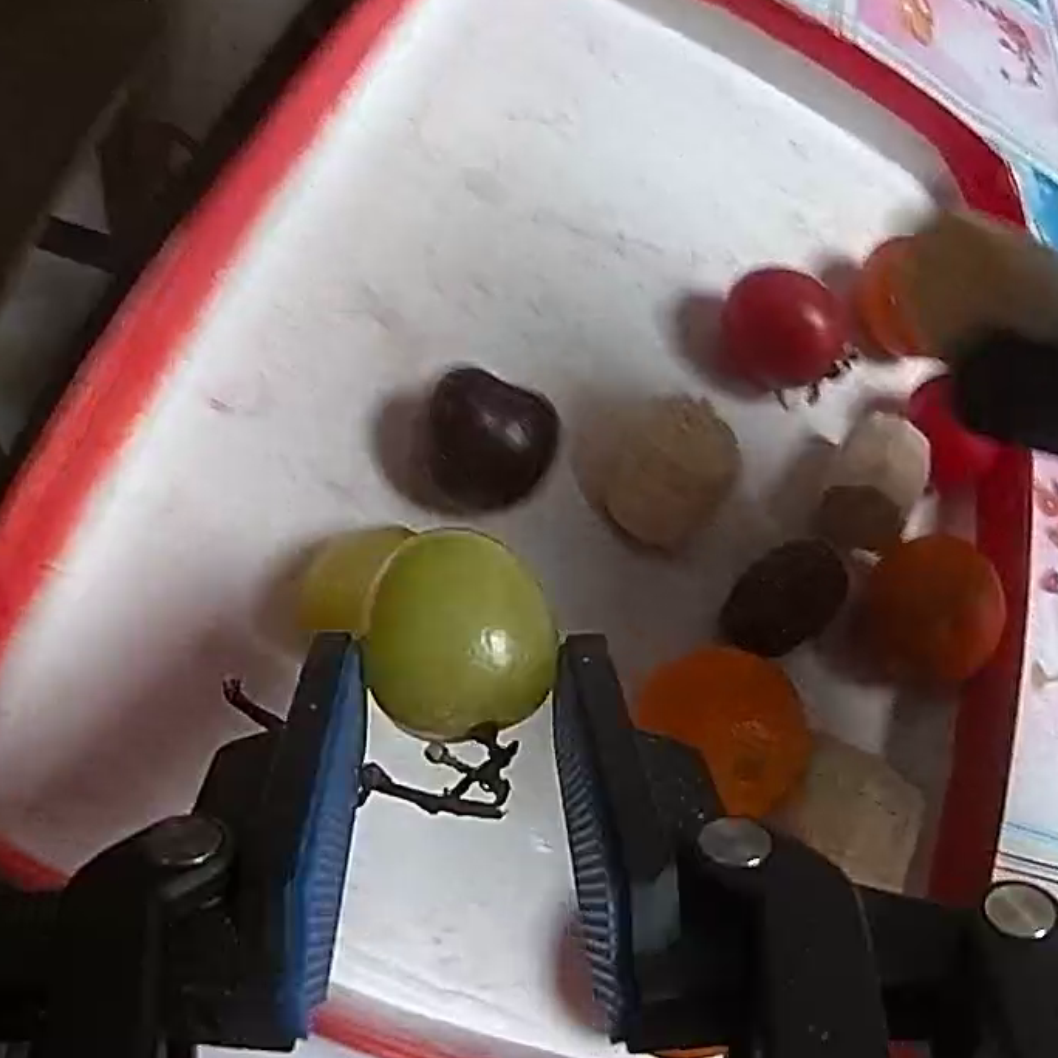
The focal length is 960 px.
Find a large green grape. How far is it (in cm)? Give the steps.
Position in the image: (455, 627)
Opposite edges: (460, 529), (460, 735)
Size in pixels = 735 − 529 = 206 px
True size ≈ 2.7 cm
Distance = focal length × true size ÷ size in pixels = 960 × 2.7 ÷ 206 = 12.6 cm
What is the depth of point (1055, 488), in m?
0.259
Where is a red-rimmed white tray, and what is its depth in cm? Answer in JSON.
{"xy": [559, 124], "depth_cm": 25.4}
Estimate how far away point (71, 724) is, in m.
0.155
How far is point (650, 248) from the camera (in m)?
0.244
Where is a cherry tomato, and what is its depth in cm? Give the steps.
Position in the image: (781, 327)
Opposite edges: (784, 269), (784, 389)
Size in pixels = 389 − 269 = 120 px
True size ≈ 2.9 cm
Distance = focal length × true size ÷ size in pixels = 960 × 2.9 ÷ 120 = 23.2 cm
